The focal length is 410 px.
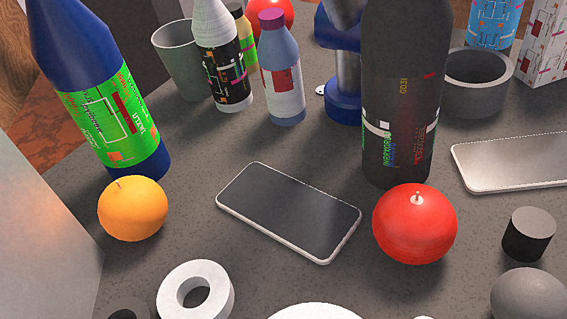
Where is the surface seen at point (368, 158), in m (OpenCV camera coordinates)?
(0.091, -0.001, 0.446)

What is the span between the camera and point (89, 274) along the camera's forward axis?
413 mm

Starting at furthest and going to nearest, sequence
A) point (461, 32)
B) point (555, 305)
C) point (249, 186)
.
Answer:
1. point (461, 32)
2. point (249, 186)
3. point (555, 305)

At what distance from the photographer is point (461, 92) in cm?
49.8

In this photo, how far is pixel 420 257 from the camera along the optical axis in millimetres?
356

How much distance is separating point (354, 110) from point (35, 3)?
35.1 centimetres

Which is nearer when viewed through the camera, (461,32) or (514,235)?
(514,235)

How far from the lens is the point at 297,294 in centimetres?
38.8

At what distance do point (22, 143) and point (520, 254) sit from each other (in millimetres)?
2069

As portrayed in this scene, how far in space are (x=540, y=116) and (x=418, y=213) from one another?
0.269 m

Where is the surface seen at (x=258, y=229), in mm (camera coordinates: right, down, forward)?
(-27, 75, 444)

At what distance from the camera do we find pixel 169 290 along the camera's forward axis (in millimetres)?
389

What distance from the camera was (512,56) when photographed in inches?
23.52

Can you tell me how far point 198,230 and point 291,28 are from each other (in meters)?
0.442

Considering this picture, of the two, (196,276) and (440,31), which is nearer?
(440,31)

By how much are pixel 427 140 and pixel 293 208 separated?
0.508ft

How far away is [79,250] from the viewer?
1.319 ft

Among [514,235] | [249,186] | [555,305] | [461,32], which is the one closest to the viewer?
[555,305]

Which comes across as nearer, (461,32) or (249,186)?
(249,186)

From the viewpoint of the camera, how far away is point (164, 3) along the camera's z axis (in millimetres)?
1493

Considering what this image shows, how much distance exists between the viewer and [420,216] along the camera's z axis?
1.148ft

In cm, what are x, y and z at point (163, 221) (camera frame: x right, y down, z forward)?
(-13.0, 6.7, 44.7)
